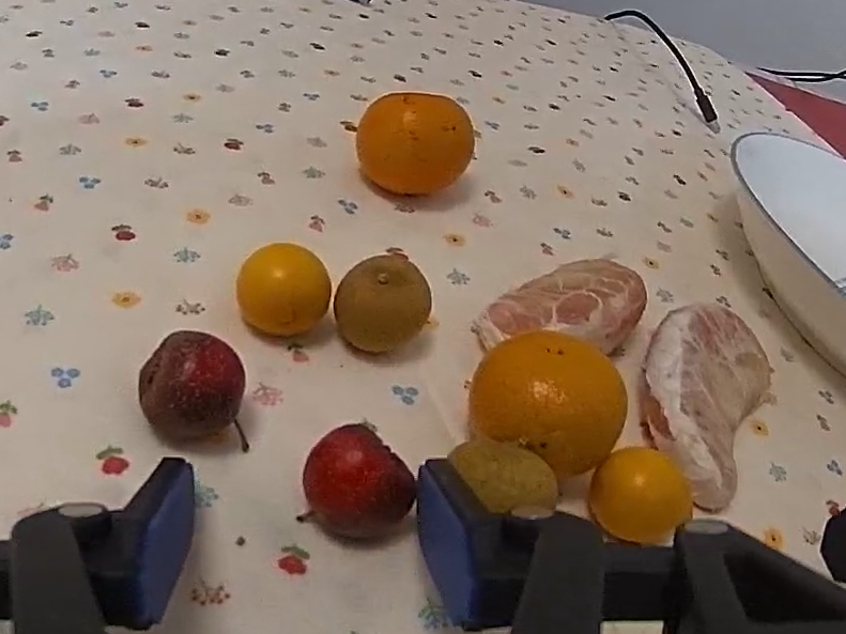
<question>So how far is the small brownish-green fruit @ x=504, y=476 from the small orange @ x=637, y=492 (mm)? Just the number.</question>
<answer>40</answer>
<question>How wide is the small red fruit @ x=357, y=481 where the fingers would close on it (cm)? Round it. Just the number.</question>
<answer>3</answer>
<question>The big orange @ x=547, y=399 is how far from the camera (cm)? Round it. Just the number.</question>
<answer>18</answer>
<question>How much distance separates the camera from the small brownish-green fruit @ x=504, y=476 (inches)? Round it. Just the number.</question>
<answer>7</answer>
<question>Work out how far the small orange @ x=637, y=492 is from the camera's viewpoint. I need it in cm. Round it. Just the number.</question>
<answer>18</answer>
